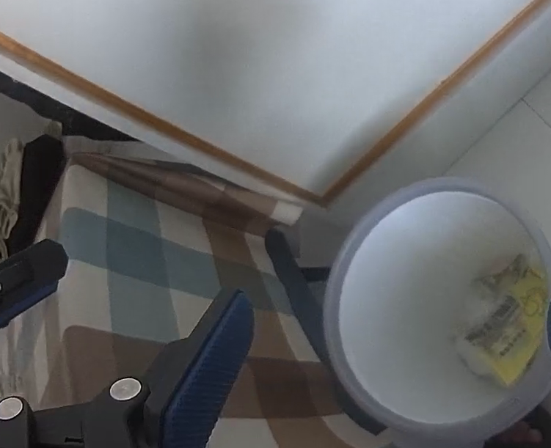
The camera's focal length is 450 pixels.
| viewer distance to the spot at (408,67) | 18 inches. |
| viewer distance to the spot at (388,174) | 23 inches. |
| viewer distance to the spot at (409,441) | 15 inches. |
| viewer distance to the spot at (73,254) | 14 inches. |
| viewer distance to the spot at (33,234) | 55 inches. |
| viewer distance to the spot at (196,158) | 19 inches. |
